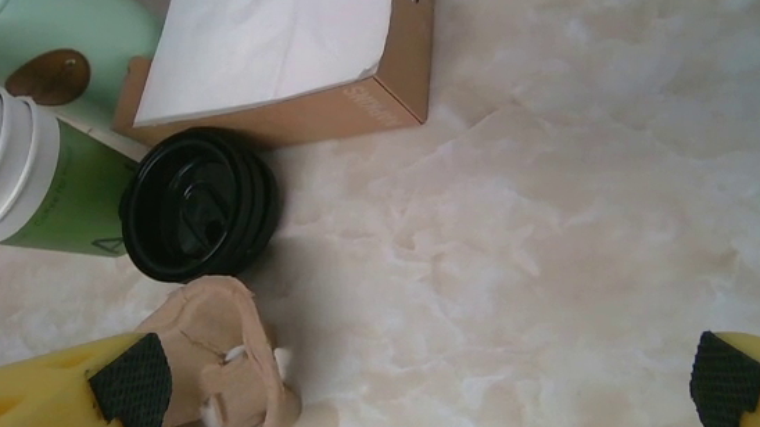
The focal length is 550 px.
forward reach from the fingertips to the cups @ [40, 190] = 0.196 m
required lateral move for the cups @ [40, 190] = left
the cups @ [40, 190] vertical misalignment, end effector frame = down by 0.077 m
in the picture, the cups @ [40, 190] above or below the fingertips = above
